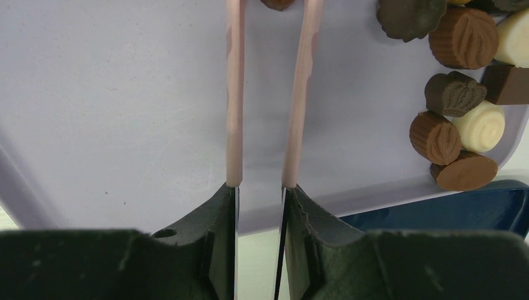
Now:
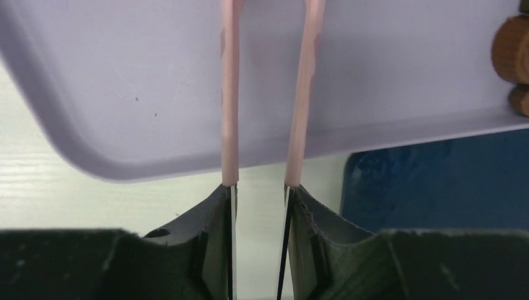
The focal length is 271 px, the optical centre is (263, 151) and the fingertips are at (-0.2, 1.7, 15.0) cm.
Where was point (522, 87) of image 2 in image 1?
[436, 165]
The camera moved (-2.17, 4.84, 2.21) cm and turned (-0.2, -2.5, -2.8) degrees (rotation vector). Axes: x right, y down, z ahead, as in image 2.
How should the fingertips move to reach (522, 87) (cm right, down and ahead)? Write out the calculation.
Same point in image 1: (436, 165)
Lens distortion: small
With the camera's turn undone = (436, 165) rotated by (0.2, 2.5, 2.8) degrees = (452, 173)
Shift in y = 173 − 87 = 86 px
Pixels from centre = 173 − 151 = 22 px
Depth = (focal length × move down − pixels from centre × move ahead) ÷ shift = (271 × 4.84 − 22 × 2.21) ÷ 86 = (1311.64 − 48.62) ÷ 86 = 1263.02 ÷ 86 = 14.7 cm
Right of the camera ≈ 14.2 cm
Down from the camera ≈ -3.5 cm
Offset = (right, down, depth) − fingertips = (14.2, -3.5, 14.7) − (-0.2, 1.7, 15.0) = (14.4, -5.2, -0.3) cm
Between the fingers? no
